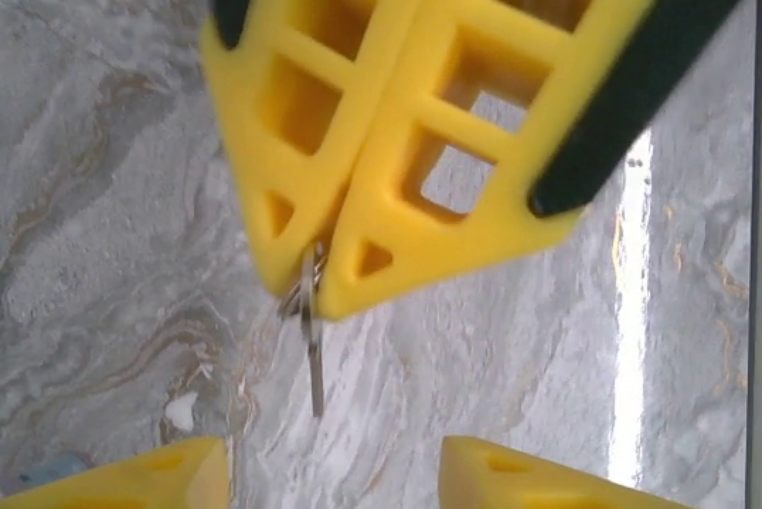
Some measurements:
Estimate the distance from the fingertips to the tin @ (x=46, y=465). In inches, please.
10.0 inches
